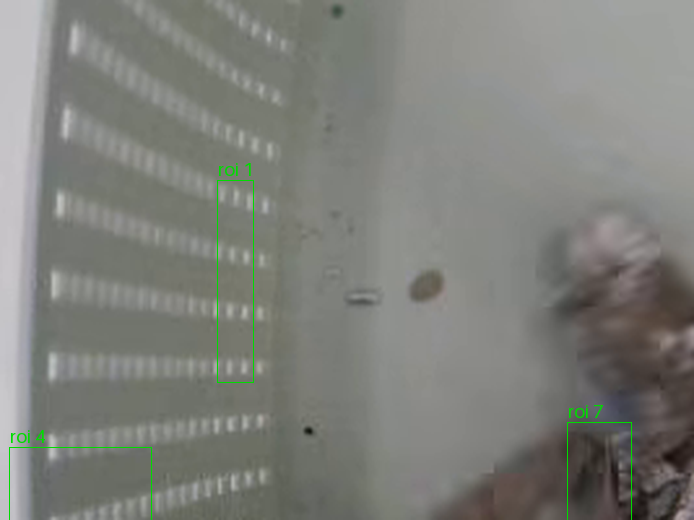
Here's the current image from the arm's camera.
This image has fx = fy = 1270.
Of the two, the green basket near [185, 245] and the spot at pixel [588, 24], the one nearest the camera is the green basket near [185, 245].
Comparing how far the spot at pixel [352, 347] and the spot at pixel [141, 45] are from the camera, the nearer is the spot at pixel [141, 45].
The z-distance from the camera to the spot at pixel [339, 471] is 25.4 centimetres.
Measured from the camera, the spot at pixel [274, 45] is 25.1 centimetres away.
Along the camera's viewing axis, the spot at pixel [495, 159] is 25.6 centimetres out.
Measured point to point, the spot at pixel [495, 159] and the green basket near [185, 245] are 6.9 centimetres apart.
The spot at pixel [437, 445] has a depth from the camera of 25.1 centimetres.
